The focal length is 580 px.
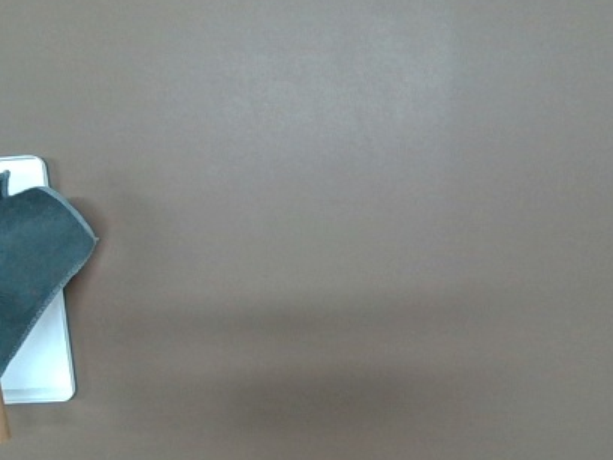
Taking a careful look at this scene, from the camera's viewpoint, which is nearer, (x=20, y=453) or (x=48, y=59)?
(x=48, y=59)

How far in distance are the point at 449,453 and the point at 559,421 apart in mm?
112

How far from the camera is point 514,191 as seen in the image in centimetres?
54.1

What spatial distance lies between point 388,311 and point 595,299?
0.20 metres

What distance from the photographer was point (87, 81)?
54.2 centimetres

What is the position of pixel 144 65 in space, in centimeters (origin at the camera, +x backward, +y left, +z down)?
(-54.0, 14.7, -14.8)

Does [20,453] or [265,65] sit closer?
[265,65]

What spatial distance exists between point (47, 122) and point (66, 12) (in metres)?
0.10

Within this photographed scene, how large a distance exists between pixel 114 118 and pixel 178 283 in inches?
6.44

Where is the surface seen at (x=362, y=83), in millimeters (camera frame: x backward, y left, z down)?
(-536, -50, -131)

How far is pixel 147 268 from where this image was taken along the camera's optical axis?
0.56 m

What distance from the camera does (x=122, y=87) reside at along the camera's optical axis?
21.34 inches

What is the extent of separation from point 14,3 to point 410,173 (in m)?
0.39

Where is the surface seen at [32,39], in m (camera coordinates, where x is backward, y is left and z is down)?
(-0.540, 0.250, -0.172)

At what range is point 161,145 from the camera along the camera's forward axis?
54.6 cm

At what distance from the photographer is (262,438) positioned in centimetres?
56.9

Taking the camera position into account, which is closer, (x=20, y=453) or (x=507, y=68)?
(x=507, y=68)

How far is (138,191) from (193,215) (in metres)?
0.06

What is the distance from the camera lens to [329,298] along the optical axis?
1.819 ft

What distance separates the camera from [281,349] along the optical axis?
1.839 feet

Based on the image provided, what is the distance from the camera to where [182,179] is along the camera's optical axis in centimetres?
54.8
